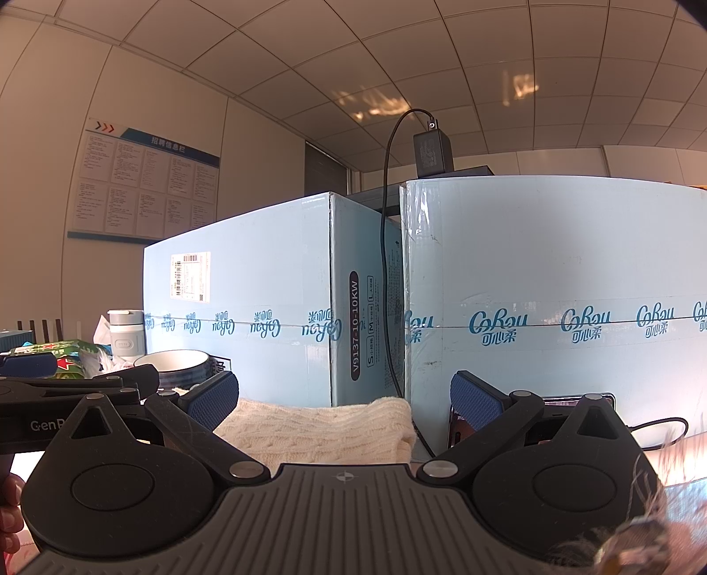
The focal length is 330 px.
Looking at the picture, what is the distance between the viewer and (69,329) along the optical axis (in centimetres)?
133.8

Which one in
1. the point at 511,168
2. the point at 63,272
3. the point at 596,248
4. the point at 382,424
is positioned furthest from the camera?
the point at 511,168

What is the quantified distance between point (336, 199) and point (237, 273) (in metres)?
0.16

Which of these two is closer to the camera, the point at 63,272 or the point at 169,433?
the point at 169,433

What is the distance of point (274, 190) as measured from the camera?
2860 mm

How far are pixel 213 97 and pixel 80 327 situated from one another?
1.98 m

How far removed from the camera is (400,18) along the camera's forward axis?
149.8 centimetres

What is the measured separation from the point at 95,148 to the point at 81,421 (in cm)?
214.4

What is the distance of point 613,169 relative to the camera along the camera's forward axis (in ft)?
8.64

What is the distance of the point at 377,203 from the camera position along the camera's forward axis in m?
0.38

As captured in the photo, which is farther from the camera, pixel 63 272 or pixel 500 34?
pixel 500 34

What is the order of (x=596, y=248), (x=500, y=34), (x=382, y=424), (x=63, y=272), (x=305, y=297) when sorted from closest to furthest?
(x=382, y=424) < (x=596, y=248) < (x=305, y=297) < (x=63, y=272) < (x=500, y=34)

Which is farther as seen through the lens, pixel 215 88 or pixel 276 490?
pixel 215 88

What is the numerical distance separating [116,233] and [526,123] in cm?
362.1

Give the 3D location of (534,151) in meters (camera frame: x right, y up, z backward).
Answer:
(2.293, 1.709, -3.179)

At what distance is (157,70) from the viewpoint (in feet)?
5.56

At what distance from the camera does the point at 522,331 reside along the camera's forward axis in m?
0.25

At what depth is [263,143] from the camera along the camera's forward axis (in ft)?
8.92

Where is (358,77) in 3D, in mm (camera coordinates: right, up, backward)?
(132, 1715, -2195)

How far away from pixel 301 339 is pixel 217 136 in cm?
249.6

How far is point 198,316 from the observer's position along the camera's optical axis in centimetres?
45.6

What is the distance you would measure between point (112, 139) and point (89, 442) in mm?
2225

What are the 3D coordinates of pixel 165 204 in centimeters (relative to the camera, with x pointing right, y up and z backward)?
(-116.6, 60.2, -190.8)
